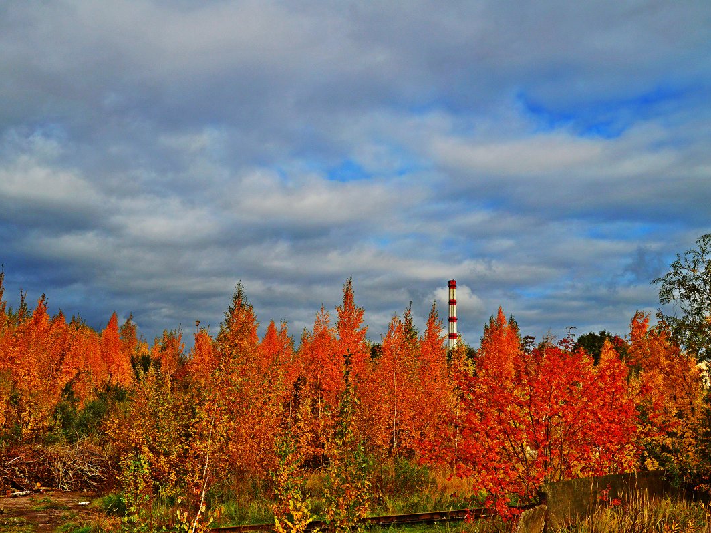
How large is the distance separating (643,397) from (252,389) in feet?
40.3

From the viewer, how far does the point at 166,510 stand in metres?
13.9

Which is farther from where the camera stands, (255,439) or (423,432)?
(423,432)

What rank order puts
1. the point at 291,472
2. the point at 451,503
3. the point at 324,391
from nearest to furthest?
the point at 291,472 → the point at 451,503 → the point at 324,391

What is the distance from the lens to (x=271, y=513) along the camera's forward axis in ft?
46.8

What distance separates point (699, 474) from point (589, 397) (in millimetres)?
4773

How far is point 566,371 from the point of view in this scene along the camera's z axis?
10992mm

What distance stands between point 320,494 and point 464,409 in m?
5.82

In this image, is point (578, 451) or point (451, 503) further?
point (451, 503)

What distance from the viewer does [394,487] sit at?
53.6ft

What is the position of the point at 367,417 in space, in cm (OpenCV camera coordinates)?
(41, 496, 1926)

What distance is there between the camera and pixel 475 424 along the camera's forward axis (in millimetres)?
11291

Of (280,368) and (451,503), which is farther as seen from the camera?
(280,368)

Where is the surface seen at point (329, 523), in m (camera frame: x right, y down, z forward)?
(-0.46, 4.54, 10.34)

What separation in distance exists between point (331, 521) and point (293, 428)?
8629 millimetres

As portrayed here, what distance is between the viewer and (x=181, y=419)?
17.4 m

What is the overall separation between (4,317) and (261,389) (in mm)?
29863

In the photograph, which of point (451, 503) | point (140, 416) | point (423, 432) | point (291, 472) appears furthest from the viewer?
point (423, 432)

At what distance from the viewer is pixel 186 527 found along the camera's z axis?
8.83 meters

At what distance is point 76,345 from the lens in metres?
38.2

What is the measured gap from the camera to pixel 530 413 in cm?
1103

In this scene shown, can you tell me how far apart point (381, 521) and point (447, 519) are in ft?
4.90

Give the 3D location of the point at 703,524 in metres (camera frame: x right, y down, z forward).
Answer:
(6.78, 5.03, 11.31)
